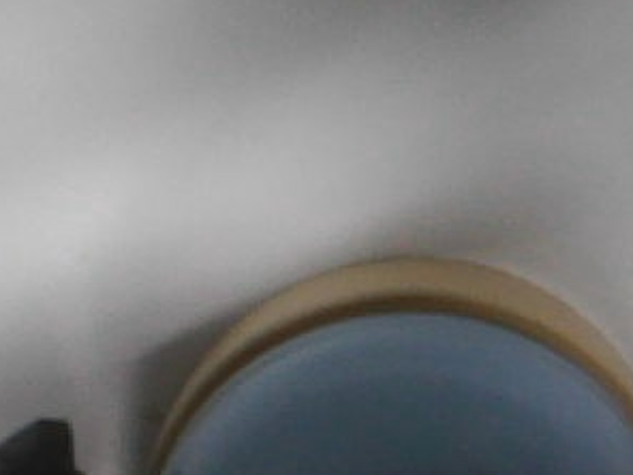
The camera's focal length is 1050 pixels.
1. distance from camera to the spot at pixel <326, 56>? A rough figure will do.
0.12 m, roughly.
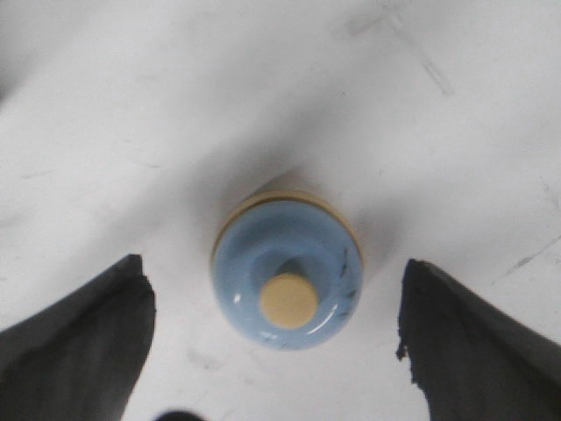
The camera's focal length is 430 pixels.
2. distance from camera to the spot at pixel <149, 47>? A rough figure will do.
0.17 m, roughly.
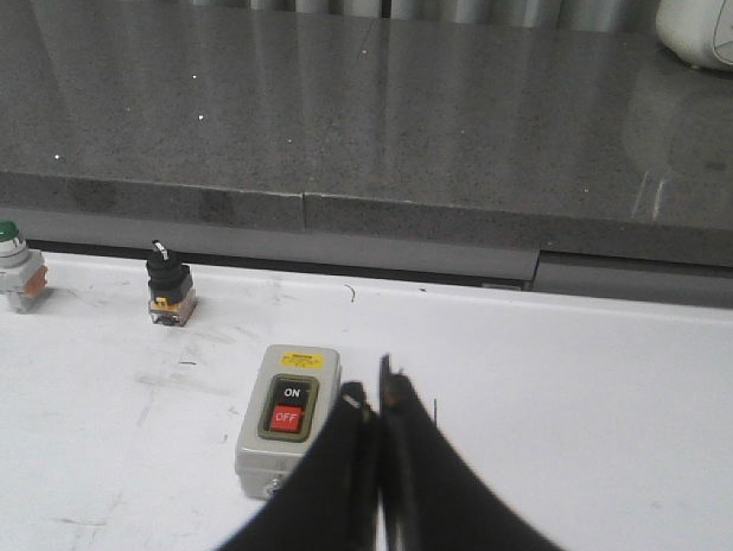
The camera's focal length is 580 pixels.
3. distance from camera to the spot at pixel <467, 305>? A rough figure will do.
0.55 m, roughly.
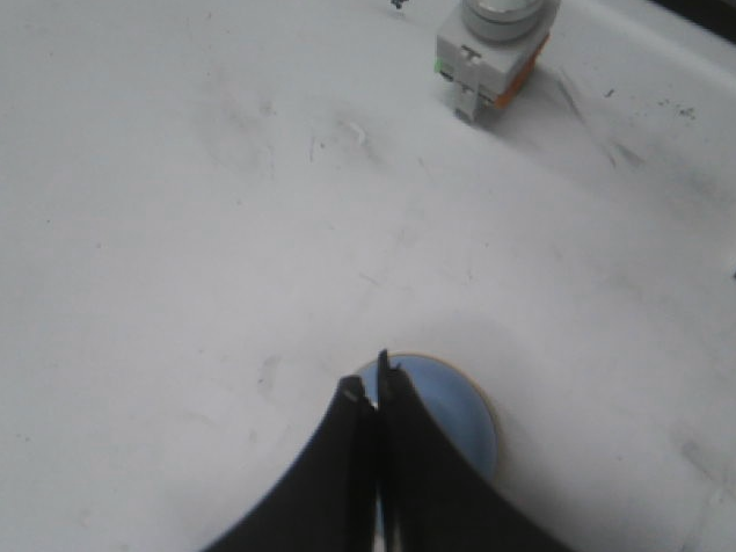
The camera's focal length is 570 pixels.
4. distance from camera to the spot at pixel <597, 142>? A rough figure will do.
0.24 m, roughly.
